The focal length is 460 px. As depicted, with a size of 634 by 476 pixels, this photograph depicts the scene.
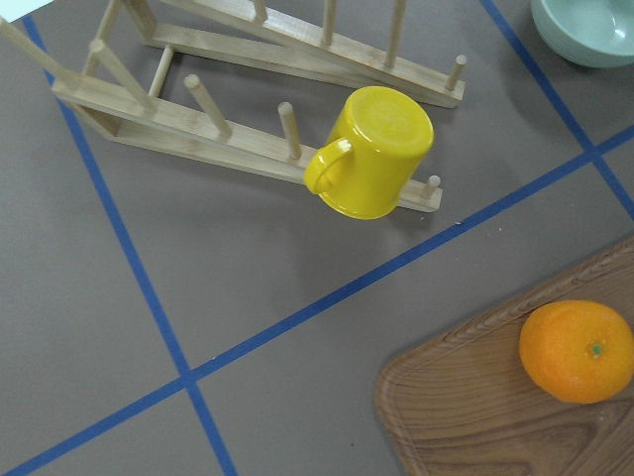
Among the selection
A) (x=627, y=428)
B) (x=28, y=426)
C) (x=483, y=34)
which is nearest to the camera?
(x=627, y=428)

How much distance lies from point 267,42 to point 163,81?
0.11 m

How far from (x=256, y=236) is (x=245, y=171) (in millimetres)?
61

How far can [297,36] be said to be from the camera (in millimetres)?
376

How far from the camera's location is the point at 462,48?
0.43m

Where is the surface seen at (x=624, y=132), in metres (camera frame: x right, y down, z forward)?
(0.275, -0.096, 0.409)

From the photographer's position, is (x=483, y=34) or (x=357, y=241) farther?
(x=483, y=34)

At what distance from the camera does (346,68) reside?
41.7 centimetres

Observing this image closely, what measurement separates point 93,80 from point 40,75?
0.16 metres

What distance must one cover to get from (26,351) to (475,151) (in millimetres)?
432

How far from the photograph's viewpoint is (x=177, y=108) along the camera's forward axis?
0.35m

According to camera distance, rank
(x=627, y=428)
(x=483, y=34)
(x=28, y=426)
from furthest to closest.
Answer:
(x=483, y=34)
(x=28, y=426)
(x=627, y=428)

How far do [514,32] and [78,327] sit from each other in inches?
18.85

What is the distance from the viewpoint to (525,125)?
0.41m

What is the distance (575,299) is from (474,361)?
89mm

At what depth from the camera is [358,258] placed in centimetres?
39.9

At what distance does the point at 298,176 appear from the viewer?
0.40 meters

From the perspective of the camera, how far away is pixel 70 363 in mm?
394

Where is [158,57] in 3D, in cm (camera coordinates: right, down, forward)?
(-15.3, -17.7, 44.5)

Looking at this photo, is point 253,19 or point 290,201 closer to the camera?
point 253,19

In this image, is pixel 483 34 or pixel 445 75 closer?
pixel 445 75

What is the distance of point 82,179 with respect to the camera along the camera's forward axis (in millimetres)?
425

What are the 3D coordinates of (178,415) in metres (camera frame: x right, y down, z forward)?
(-0.115, 0.145, 0.382)
